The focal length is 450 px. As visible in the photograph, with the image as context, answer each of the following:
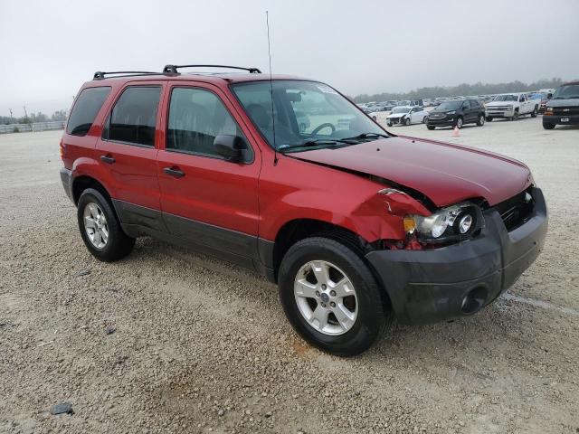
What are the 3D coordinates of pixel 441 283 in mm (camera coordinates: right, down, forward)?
(863, 376, 2566)

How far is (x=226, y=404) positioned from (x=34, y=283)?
9.44 ft

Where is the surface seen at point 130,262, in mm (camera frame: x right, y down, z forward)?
(-1729, 498, 4938)

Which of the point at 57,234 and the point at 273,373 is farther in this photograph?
the point at 57,234

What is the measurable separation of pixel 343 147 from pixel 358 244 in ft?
2.82

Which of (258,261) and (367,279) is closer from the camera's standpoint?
(367,279)

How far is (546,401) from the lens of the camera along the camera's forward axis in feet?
8.41

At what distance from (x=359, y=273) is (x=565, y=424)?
133cm

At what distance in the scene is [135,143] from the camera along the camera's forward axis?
421 centimetres

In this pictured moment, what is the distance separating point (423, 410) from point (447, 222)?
1076 mm

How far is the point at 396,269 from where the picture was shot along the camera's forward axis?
2.62 metres

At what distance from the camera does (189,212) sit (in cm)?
378

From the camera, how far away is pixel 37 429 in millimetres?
2504

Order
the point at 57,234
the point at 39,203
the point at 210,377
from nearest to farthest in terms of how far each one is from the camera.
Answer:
the point at 210,377, the point at 57,234, the point at 39,203

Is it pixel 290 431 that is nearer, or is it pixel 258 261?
pixel 290 431

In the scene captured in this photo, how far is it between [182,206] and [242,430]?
6.42 feet

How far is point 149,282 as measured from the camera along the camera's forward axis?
4.41m

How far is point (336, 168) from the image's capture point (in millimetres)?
2877

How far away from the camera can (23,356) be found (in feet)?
10.5

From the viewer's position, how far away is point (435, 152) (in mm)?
3428

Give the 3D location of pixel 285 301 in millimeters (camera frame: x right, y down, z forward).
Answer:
(-29, 602, 3229)

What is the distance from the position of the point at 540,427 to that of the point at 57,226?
20.8 feet

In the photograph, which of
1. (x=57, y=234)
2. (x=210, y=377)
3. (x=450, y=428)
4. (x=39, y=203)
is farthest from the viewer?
(x=39, y=203)
